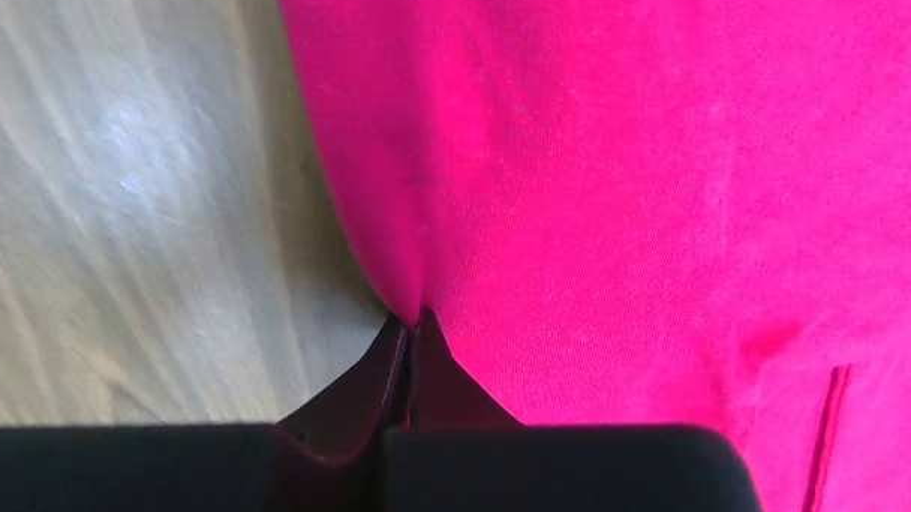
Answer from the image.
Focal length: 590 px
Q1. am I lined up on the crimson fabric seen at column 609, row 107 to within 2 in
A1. Nope.

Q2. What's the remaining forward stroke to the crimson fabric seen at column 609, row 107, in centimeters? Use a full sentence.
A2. Projected onto the approach axis, the distance from the fingertips to the crimson fabric seen at column 609, row 107 comes to 2.9 cm.

